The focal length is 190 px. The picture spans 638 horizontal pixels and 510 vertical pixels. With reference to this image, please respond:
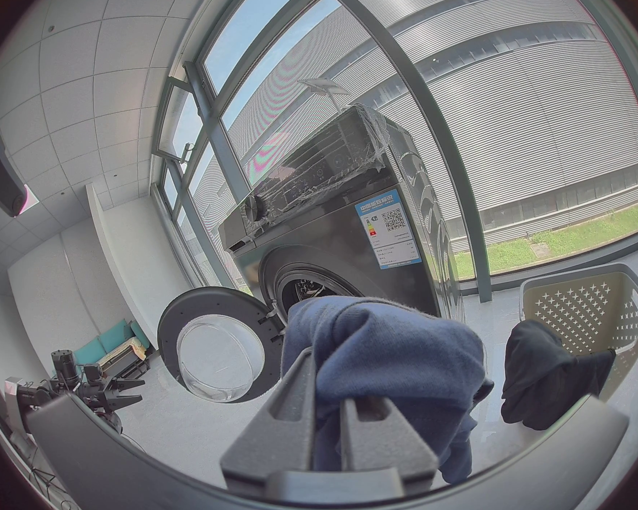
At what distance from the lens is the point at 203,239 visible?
2578 millimetres

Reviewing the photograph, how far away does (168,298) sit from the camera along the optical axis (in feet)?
9.894

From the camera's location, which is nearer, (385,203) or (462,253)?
(385,203)

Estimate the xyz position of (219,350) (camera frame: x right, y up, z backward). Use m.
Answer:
(-0.306, -0.294, -0.504)

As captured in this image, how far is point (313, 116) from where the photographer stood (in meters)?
0.981

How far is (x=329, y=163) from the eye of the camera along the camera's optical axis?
254 millimetres

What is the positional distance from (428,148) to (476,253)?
1.757 ft

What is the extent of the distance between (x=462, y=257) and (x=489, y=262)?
0.527ft

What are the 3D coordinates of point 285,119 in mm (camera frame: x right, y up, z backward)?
(-234, 927, -1099)

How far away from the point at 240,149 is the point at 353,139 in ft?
5.433

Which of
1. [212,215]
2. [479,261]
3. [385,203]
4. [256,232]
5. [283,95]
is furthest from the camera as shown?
[212,215]

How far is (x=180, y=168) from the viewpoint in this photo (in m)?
2.392

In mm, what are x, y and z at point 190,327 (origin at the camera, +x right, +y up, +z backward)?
(-406, -232, -506)

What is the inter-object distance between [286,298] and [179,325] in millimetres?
366

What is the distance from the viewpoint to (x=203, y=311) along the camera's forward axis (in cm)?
51.8

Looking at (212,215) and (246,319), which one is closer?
(246,319)

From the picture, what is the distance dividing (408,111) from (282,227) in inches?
33.34

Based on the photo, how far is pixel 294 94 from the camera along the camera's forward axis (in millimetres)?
975

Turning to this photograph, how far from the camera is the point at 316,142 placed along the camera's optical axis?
10.10 inches

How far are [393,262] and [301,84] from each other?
1.280 meters

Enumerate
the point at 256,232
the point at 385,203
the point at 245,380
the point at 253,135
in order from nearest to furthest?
the point at 385,203
the point at 256,232
the point at 245,380
the point at 253,135

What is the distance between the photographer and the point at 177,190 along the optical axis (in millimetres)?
2422

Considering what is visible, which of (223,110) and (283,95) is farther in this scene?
(223,110)
